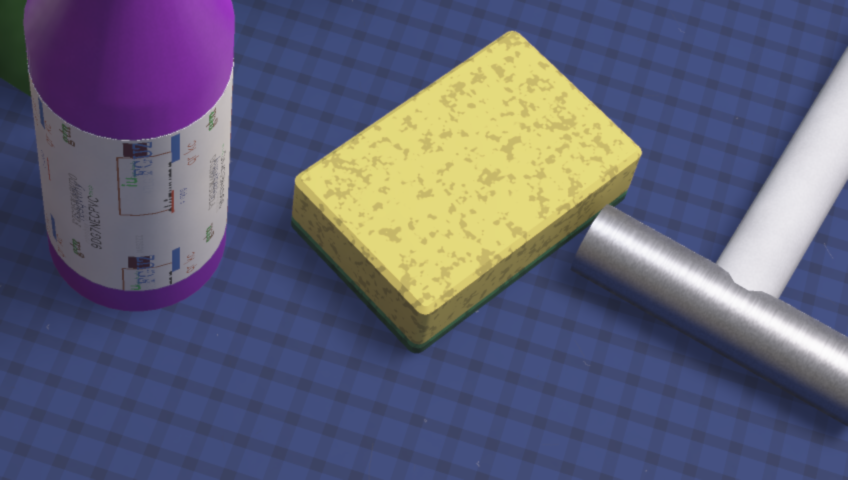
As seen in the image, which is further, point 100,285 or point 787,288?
point 787,288

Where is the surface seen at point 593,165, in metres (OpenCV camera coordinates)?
(0.059, -0.026, 0.684)

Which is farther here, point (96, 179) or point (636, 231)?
point (636, 231)

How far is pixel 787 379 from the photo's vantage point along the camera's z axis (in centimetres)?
66.7

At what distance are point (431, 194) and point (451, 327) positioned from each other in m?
0.047

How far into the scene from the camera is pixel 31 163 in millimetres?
697

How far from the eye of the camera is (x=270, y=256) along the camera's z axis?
0.688 m

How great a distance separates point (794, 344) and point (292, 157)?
19.1 centimetres

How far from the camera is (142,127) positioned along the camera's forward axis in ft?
1.887

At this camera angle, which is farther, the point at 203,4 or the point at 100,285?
the point at 100,285

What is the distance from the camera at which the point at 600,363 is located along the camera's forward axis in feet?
2.234

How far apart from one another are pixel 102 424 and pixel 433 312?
0.116m

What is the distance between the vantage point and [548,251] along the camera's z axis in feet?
2.282

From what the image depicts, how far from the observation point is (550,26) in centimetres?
75.3

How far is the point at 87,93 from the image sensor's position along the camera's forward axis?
22.18 inches

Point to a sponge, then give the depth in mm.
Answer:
(462,189), 674 mm

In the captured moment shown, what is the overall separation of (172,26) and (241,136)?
0.517ft

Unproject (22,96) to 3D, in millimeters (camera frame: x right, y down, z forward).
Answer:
(-146, -52, 711)
